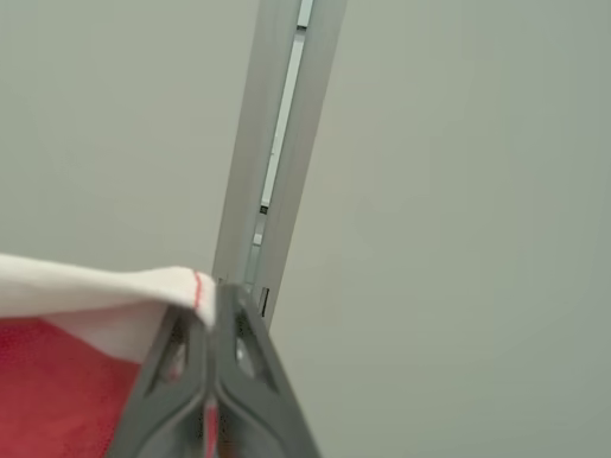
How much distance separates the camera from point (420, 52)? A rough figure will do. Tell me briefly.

That's 56 cm.

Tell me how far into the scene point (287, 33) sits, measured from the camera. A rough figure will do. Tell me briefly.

It's about 57 cm away.

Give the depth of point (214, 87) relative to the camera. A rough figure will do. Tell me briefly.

Roughly 59 cm.

